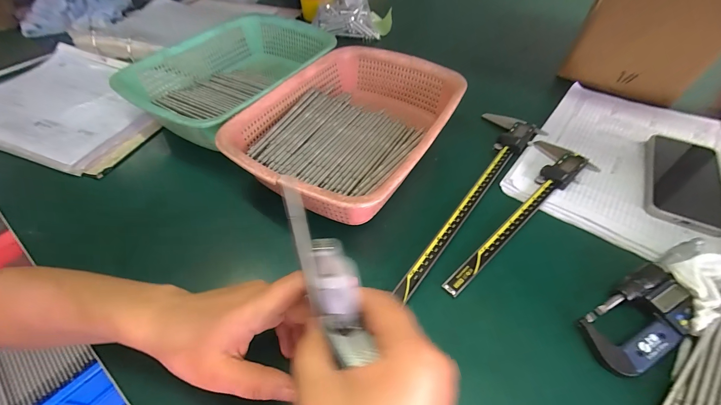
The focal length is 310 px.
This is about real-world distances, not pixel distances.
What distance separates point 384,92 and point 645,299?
41.4cm

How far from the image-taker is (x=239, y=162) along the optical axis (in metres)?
0.319

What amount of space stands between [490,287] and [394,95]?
1.089ft

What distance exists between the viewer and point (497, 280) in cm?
30.9

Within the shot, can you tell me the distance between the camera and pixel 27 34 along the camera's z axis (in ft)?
1.979

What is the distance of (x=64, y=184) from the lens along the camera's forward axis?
0.391 m

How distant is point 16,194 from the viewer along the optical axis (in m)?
0.375

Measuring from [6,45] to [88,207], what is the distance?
545 mm

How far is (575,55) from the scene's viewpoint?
52.1cm

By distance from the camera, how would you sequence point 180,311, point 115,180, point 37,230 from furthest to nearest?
1. point 115,180
2. point 37,230
3. point 180,311

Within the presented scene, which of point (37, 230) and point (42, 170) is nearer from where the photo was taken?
point (37, 230)

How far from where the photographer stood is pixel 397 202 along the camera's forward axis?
1.258 ft

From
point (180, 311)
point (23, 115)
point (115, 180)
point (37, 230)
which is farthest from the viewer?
point (23, 115)

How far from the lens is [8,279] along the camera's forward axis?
0.786 ft

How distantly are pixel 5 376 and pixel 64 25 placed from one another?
695mm

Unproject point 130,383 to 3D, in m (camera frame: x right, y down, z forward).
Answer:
(-0.191, 0.151, 0.255)

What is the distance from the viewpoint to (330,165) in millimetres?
350

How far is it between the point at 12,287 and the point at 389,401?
0.296 metres

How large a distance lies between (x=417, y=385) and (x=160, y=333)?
0.167 metres

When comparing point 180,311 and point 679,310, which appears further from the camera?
point 679,310

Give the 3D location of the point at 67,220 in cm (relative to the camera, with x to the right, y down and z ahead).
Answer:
(-33.8, 2.1, 35.4)

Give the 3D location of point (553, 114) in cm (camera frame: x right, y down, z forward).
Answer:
(29.9, -13.7, 47.6)

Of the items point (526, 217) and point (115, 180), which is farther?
point (115, 180)
